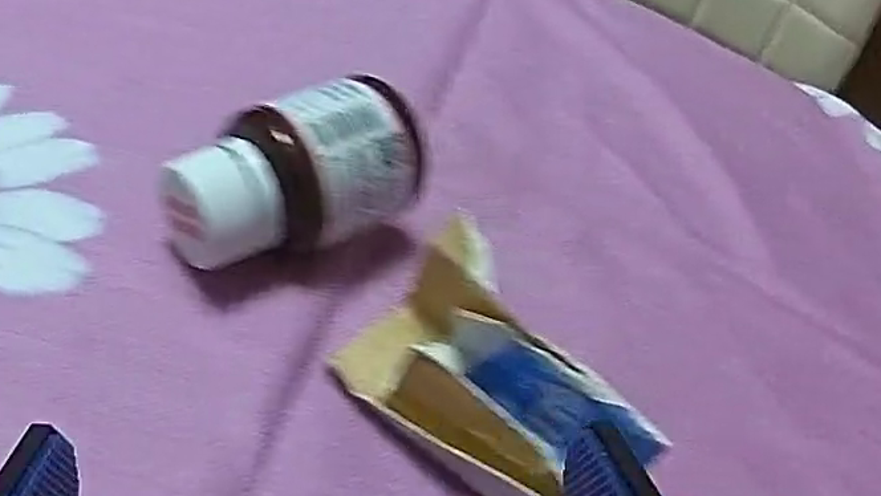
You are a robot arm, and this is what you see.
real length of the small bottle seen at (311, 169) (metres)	0.073
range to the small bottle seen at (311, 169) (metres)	0.211
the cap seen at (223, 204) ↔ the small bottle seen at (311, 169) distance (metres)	0.024
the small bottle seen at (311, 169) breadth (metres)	0.041
